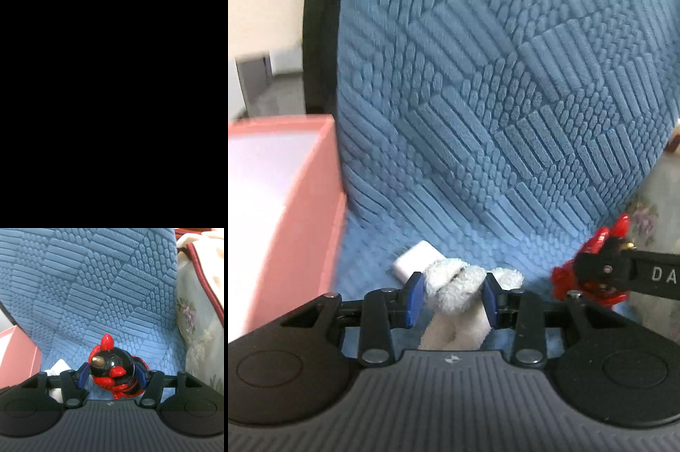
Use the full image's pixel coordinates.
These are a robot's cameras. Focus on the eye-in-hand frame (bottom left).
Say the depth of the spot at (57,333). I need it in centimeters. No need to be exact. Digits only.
28

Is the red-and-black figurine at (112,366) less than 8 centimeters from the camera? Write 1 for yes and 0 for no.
0

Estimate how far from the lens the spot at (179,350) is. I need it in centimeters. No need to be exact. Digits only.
23

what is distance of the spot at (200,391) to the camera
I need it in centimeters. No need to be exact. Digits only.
6

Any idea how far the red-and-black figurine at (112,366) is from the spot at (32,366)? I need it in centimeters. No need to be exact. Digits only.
26

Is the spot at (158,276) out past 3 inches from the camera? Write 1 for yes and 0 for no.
1

